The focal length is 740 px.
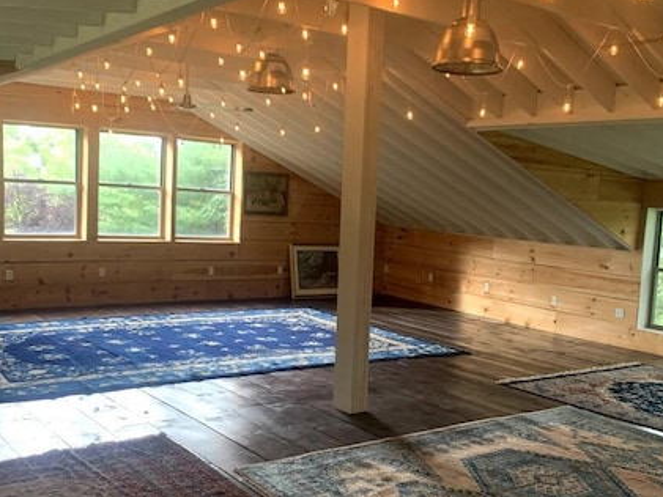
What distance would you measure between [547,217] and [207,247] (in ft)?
13.9

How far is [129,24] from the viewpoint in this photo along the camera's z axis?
12.4ft

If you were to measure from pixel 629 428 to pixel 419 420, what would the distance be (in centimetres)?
135

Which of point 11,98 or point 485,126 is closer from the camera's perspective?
point 485,126

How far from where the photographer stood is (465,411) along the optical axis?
4.89 meters

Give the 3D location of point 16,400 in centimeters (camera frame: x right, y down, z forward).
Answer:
(-197, 96, 467)

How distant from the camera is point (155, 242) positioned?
9.05m

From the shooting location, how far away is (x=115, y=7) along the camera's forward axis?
3.68 m

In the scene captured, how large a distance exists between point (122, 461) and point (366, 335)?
169 centimetres

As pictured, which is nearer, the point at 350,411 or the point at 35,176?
the point at 350,411

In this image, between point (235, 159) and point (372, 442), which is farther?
point (235, 159)

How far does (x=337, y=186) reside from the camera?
985 centimetres

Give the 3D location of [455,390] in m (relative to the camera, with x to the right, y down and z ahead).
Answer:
(0.92, 1.05, 5.41)

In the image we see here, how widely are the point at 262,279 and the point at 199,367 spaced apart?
13.5 feet

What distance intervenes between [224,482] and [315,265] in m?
6.72

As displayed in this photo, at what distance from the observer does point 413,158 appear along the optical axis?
7508 millimetres

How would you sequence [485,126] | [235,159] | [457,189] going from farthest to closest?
[235,159]
[457,189]
[485,126]

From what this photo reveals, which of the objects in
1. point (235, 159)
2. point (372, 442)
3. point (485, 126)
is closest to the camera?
point (372, 442)

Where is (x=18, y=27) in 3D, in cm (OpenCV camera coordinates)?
(-175, -123, 426)

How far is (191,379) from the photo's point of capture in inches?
212

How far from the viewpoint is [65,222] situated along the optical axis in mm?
8584

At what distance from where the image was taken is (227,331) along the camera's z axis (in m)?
7.30

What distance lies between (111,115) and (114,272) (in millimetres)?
1816
